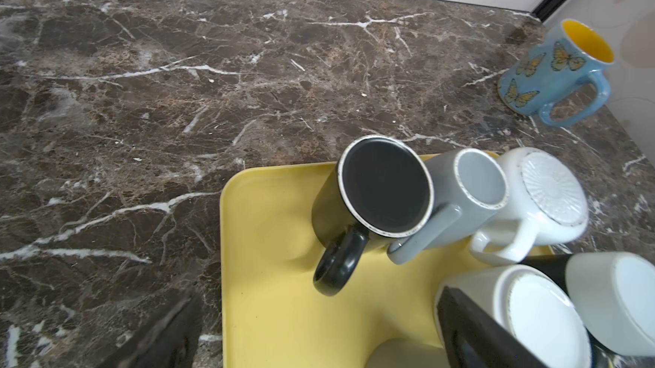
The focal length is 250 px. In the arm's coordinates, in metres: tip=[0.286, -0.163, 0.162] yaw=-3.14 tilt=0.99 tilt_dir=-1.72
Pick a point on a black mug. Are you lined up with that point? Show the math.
Black mug: at (385, 189)
Where the gripper would land if it went straight down: (280, 310)
Gap right in the image ≈ 0.065 m
Gap up in the image ≈ 0.074 m
Image right, in the arm's axes = (cos(yaw), sin(yaw)) = (cos(-3.14), sin(-3.14)) = (-1.000, -0.002)
Image up, in the arm's axes = (-sin(yaw), cos(yaw)) = (0.002, -1.000)
Move = gap right * image right + gap up * image up = 0.065 * (-1.000, -0.002) + 0.074 * (0.002, -1.000) = (-0.065, -0.074) m
Target = tip + move = (0.286, -0.163) + (-0.065, -0.074) = (0.221, -0.237) m
Length of the move = sqrt((-0.065)^2 + (-0.074)^2) = 0.098 m
Lined up (within 0.02 m)? 0.098 >= 0.02, so no
